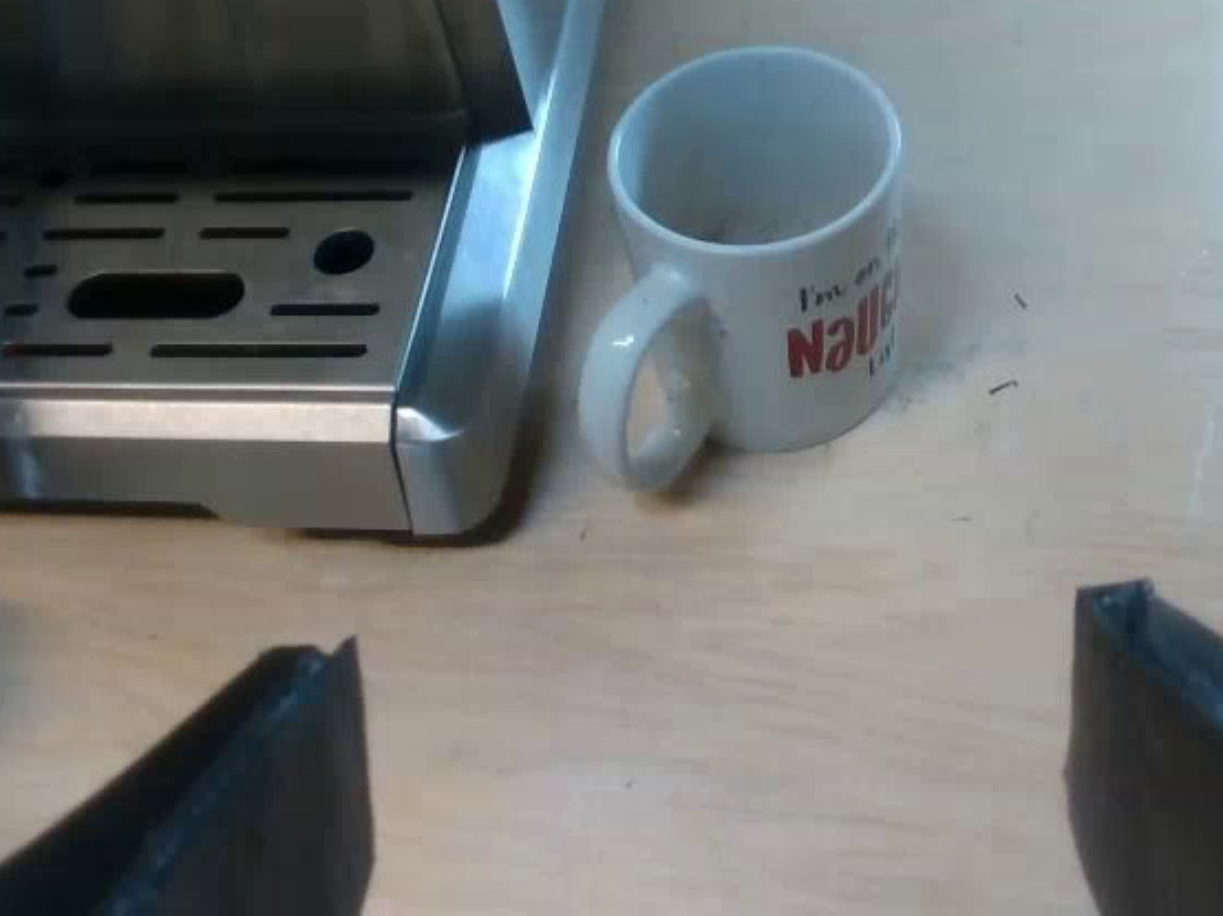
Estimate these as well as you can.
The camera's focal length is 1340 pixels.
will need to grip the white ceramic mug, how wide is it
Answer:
0.079 metres
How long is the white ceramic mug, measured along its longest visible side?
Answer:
0.122 metres
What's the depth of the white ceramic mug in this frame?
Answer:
0.427 metres
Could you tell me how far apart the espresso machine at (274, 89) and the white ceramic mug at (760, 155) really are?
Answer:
0.165 metres
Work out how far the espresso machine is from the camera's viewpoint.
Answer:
0.452 metres
